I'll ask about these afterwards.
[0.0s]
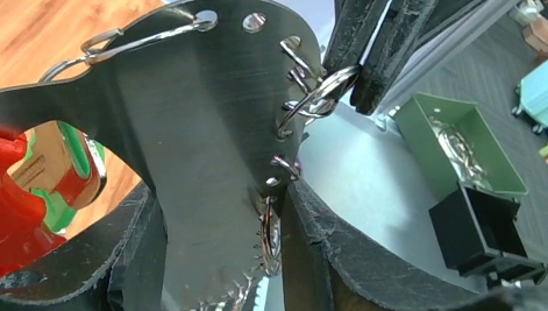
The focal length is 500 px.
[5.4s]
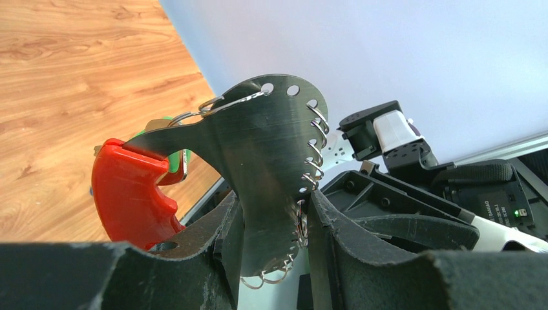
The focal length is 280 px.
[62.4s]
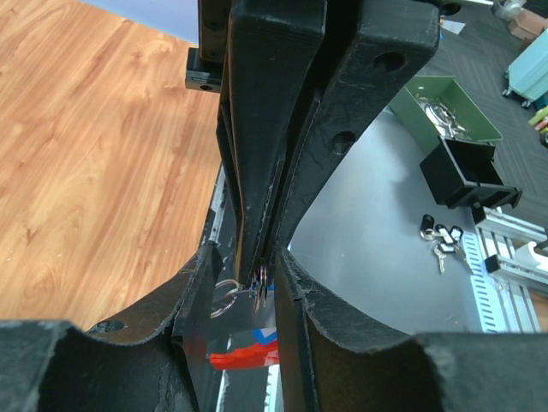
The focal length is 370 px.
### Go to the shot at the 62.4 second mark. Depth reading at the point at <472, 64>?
From where the picture was taken, the point at <472, 64> is about 3.441 m away.

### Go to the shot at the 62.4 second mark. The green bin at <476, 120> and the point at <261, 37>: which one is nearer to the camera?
From the camera's viewpoint, the closer of the green bin at <476, 120> and the point at <261, 37> is the point at <261, 37>.

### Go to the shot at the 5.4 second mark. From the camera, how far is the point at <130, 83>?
From where the picture was taken, the point at <130, 83> is about 0.568 m away.

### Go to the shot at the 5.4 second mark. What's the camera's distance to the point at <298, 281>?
Along the camera's viewing axis, the point at <298, 281> is 0.839 m out.

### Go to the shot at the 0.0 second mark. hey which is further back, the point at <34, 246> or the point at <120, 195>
Of the point at <34, 246> and the point at <120, 195>, the one sitting further away is the point at <120, 195>.

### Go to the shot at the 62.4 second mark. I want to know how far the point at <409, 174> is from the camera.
Seen from the camera, the point at <409, 174> lies at a depth of 0.769 m.

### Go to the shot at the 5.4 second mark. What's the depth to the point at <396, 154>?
The distance between the lens and the point at <396, 154> is 0.344 m.

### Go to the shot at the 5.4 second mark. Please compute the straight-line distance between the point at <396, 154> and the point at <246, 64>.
Measured in 3D, the distance from the point at <396, 154> to the point at <246, 64> is 0.597 m.

